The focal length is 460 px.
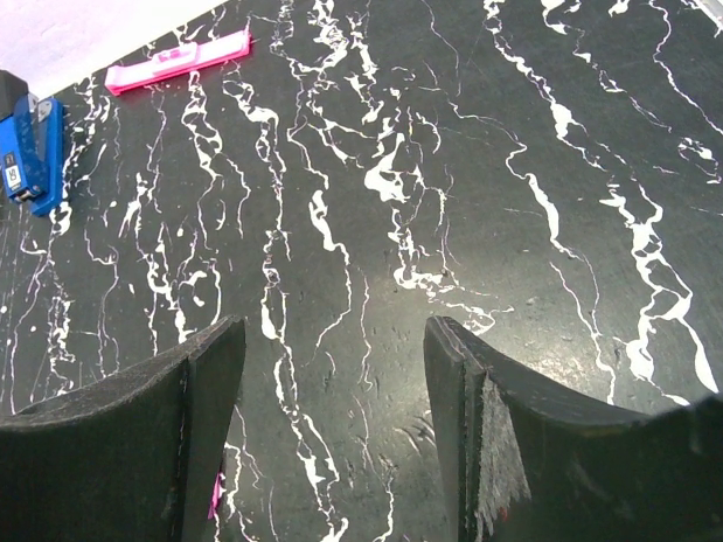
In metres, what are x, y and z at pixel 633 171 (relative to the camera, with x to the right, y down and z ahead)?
(0.165, -0.061, 0.278)

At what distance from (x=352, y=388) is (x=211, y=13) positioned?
0.417 metres

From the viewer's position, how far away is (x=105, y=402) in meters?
0.075

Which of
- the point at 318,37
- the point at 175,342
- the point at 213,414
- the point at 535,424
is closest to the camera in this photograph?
the point at 535,424

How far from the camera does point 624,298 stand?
25.4cm

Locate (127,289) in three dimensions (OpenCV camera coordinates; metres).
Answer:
(-0.190, 0.015, 0.370)

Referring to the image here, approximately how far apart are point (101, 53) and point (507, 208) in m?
0.476

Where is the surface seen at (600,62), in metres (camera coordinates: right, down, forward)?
(0.163, -0.142, 0.312)

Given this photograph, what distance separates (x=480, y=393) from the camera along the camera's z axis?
8.8 centimetres

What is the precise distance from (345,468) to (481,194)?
19.2 cm

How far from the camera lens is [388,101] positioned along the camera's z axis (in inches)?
14.05

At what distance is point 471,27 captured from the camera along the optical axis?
1.176ft

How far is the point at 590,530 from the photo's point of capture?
0.055 meters

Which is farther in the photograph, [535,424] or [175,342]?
[175,342]

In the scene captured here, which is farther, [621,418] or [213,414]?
[213,414]

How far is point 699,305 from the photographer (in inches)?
9.49

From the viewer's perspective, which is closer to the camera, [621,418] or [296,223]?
[621,418]

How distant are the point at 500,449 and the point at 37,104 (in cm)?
57.9

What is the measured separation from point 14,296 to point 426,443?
1.275ft

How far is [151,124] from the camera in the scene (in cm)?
43.7

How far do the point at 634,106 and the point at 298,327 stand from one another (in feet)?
0.856

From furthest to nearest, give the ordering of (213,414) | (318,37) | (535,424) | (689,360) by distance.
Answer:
(318,37), (689,360), (213,414), (535,424)

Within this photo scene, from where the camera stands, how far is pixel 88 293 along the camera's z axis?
0.381 metres
